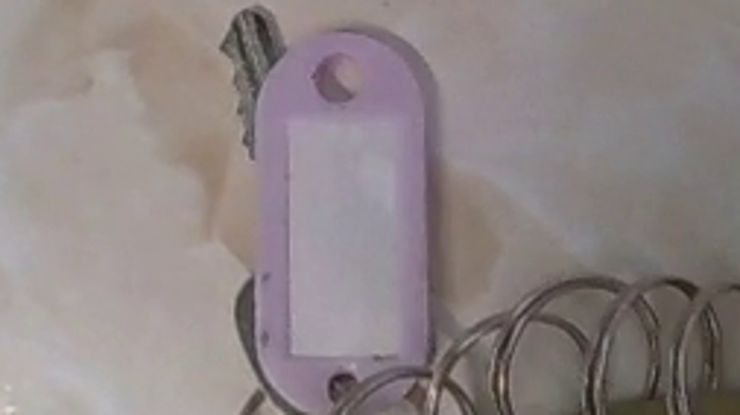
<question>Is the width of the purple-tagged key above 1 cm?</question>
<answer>yes</answer>
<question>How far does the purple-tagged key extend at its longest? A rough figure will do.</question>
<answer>The estimated length of the purple-tagged key is 5 cm.</answer>
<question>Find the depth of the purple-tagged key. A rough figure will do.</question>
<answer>In camera coordinates, the purple-tagged key has a depth of 15 cm.</answer>
